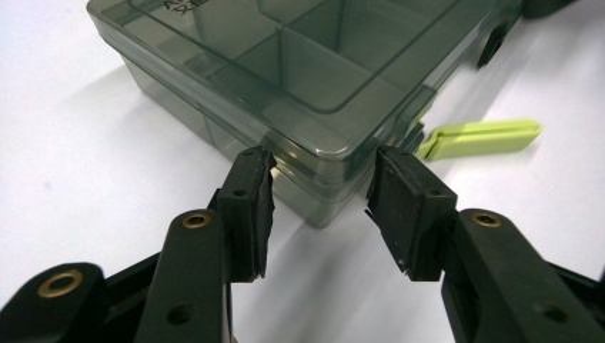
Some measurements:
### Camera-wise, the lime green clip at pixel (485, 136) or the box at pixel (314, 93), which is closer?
Looks like the box.

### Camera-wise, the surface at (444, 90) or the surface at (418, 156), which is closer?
Looks like the surface at (418, 156).

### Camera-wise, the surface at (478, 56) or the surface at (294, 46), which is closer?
Looks like the surface at (294, 46).

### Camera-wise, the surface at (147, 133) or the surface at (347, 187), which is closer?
Looks like the surface at (347, 187).

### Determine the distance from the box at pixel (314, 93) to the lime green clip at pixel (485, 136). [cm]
Estimated: 9.2 cm.

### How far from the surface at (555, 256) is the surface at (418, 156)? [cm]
Close to 6.8 cm.

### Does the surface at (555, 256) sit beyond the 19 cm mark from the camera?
No.

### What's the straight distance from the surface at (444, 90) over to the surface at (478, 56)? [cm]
Approximately 4.0 cm.

